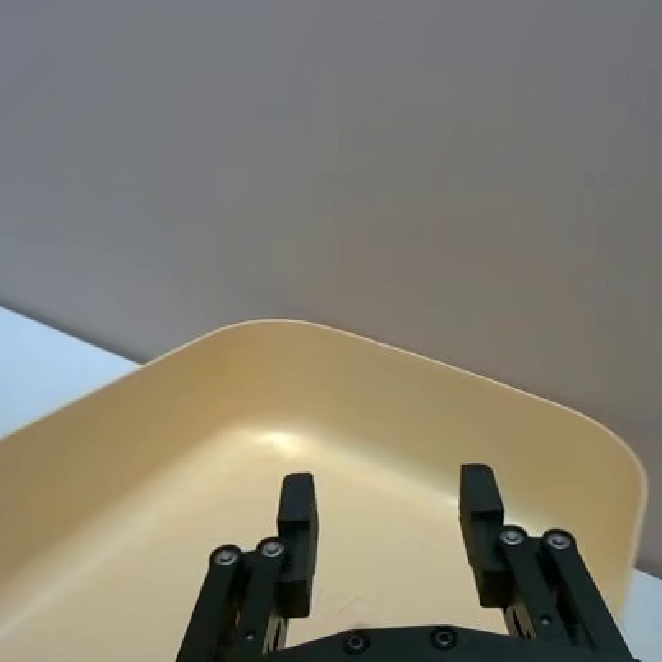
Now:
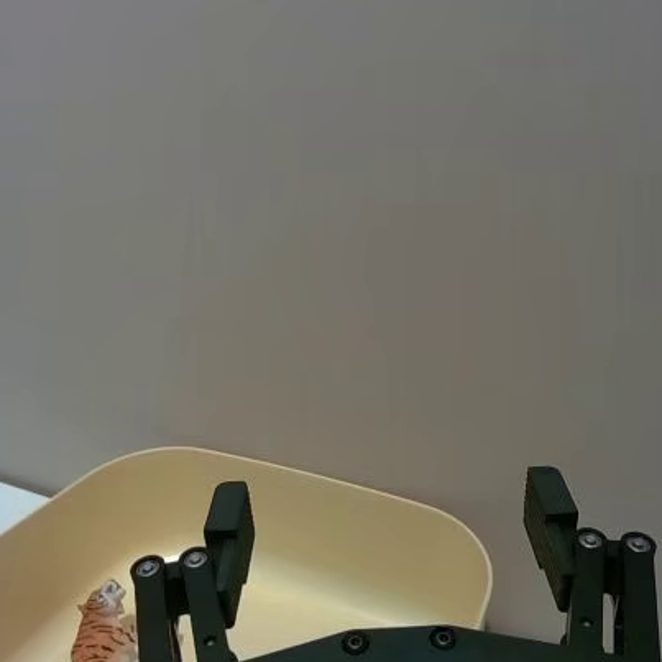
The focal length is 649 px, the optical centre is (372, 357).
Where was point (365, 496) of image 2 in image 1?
[503, 393]
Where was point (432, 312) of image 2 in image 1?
[639, 195]
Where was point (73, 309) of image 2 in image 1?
[213, 158]
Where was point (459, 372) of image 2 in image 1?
[651, 265]
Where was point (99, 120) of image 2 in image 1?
out of view
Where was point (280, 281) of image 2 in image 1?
[467, 145]
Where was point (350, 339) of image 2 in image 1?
[533, 217]
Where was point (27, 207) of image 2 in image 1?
[188, 37]
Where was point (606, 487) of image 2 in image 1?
out of view
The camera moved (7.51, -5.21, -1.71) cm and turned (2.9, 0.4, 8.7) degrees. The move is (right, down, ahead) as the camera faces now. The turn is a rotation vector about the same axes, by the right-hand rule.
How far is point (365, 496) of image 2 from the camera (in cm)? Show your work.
In image 1: (503, 393)
Lens distortion: small
With the camera's turn undone = (503, 393) rotated by (-2.9, -0.4, -8.7) degrees = (505, 406)
Parallax in x = 505 − 365 = 140 px
Pixels from centre = 505 − 372 = 133 px
Depth = (focal length × move right − pixels from centre × move ahead) / parallax = (649 × 7.51 − 133 × (-1.71)) / 140 = (4873.99 − (-227.43)) / 140 = 5101.42 / 140 = 36.4 cm
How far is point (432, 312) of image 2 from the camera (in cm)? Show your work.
In image 1: (639, 195)
Lens distortion: small
With the camera's turn undone = (639, 195) rotated by (-2.9, -0.4, -8.7) degrees = (606, 192)
Parallax in x = 606 − 432 = 174 px
Pixels from centre = 606 − 372 = 234 px
Depth = (focal length × move right − pixels from centre × move ahead) / parallax = (649 × 7.51 − 234 × (-1.71)) / 174 = (4873.99 − (-400.14)) / 174 = 5274.13 / 174 = 30.3 cm
